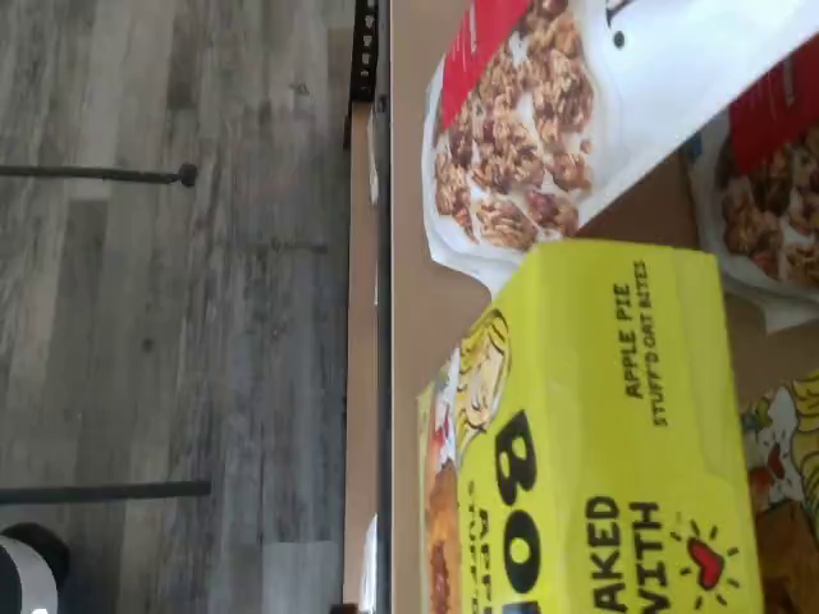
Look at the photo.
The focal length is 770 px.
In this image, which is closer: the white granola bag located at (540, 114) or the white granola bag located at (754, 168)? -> the white granola bag located at (540, 114)
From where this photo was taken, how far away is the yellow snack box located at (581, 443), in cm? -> 17.0 cm
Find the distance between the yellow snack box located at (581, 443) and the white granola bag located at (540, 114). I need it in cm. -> 12.8 cm
